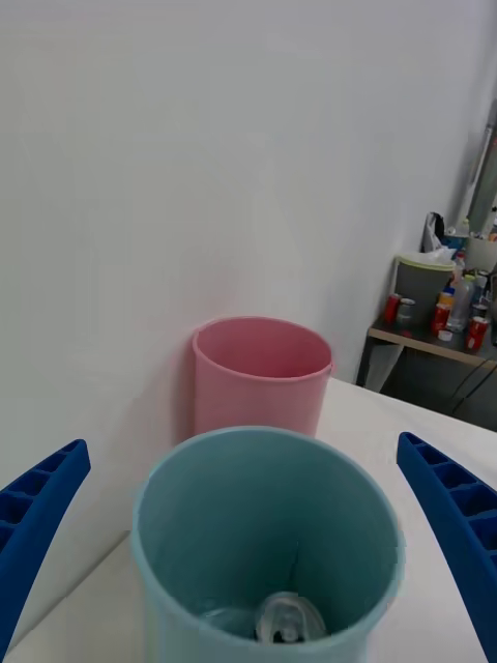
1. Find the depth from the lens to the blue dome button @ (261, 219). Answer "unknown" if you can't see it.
unknown
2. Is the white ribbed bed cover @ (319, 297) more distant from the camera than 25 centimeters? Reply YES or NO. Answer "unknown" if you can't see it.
unknown
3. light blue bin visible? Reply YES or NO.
YES
